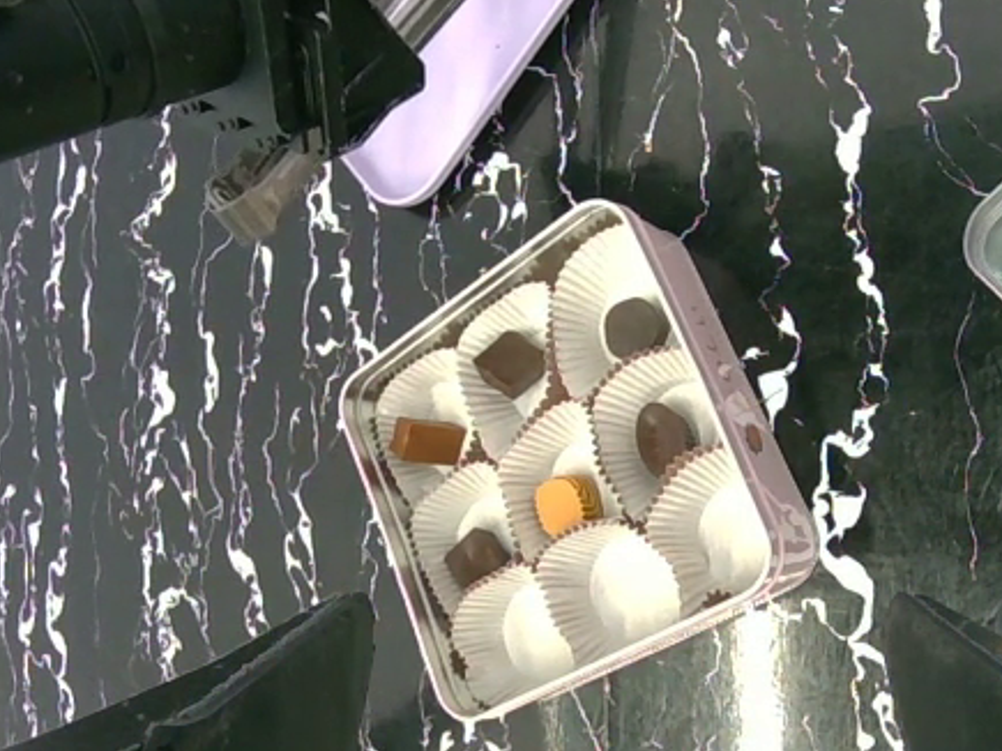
In the image, is the chocolate located at (512, 362) down or up with respect to the lilac tray located at (480, 51)?
Down.
From what you can see, is the chocolate located at (512, 362) narrow enough to fit between fingers opened to 4.7 centimetres?
Yep.
